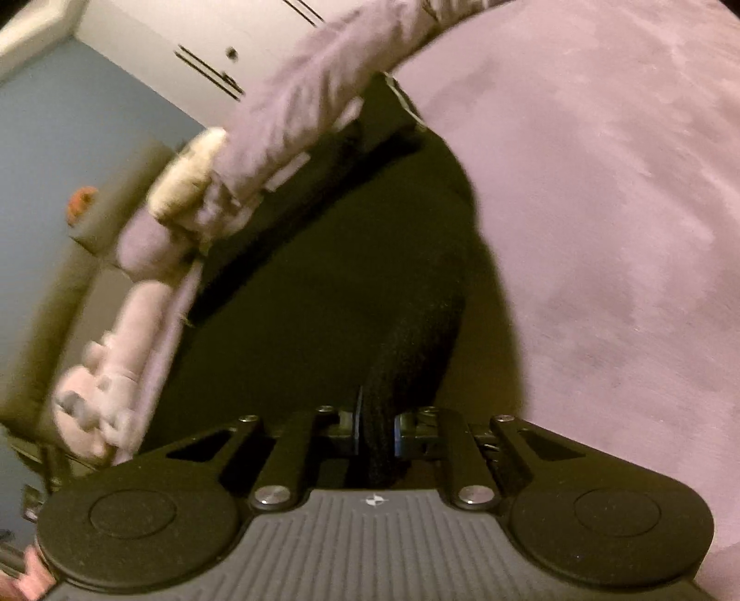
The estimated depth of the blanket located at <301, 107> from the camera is 0.634 m.
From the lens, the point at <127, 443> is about 0.614 m away.
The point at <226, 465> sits 0.062 m from the camera.
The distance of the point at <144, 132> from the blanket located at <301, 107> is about 1.963 m.
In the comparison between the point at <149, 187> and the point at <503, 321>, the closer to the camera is the point at <503, 321>.
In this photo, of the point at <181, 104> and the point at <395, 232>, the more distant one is the point at <181, 104>.
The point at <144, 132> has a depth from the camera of 1.732 m.
